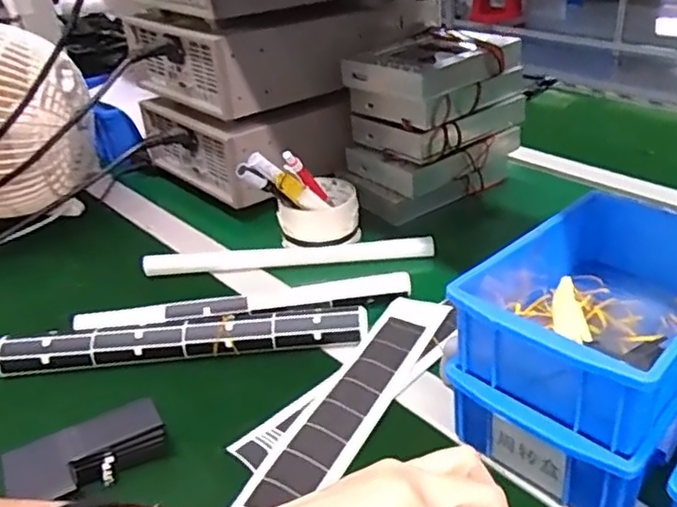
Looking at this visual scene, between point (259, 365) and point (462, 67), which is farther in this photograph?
point (462, 67)

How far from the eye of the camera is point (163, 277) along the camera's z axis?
672 mm

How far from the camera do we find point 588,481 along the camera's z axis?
37.5 centimetres

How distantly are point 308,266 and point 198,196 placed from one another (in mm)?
238

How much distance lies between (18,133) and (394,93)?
0.388m

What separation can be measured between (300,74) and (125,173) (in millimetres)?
303

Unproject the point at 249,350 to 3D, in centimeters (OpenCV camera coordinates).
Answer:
(-7.2, 8.0, 54.9)

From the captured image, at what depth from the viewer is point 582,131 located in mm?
943

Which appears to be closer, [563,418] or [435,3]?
[563,418]

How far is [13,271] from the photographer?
0.719 m

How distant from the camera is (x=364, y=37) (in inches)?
30.67

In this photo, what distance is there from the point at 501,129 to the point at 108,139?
56.0 cm

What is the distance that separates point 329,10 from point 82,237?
39.2cm

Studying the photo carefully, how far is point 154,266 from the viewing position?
670 mm

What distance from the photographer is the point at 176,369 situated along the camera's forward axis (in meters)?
0.554

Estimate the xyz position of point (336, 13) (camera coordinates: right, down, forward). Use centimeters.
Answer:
(0.0, -28.3, 74.2)

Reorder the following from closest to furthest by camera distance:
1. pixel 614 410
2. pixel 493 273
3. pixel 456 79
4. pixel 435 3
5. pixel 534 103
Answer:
pixel 614 410
pixel 493 273
pixel 456 79
pixel 435 3
pixel 534 103

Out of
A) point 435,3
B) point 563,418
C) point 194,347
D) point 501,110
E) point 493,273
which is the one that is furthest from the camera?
point 435,3

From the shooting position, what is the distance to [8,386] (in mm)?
552

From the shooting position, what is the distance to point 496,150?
788mm

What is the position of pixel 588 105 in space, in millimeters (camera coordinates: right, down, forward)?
(427, -254, 1029)

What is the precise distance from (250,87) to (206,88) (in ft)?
0.183

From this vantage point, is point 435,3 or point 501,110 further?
point 435,3
